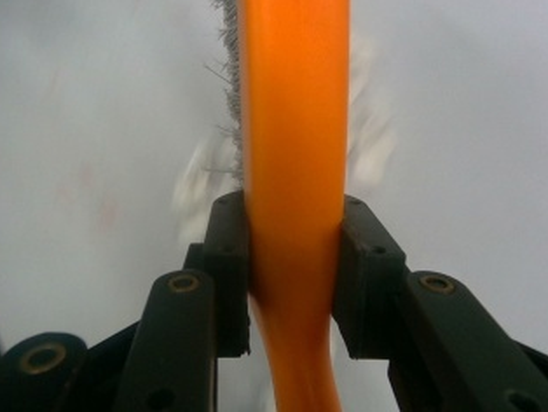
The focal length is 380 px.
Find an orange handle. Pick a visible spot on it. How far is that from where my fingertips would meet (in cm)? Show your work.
Where the fingertips would meet: pixel (282, 224), depth ≈ 11.2 cm
Orange handle: pixel (292, 23), depth ≈ 7.5 cm
Ahead = object depth - fingertip depth = 7.5 - 11.2 = -3.7 cm
Right of the fingertips ≈ -0.1 cm
Down from the fingertips ≈ -4.2 cm
Distance = sqrt(ahead^2 + right^2 + down^2) = sqrt((-3.7)^2 + (-0.1)^2 + (-4.2)^2) = 5.6 cm
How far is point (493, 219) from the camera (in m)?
0.20
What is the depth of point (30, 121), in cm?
26.9
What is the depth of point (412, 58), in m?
0.22
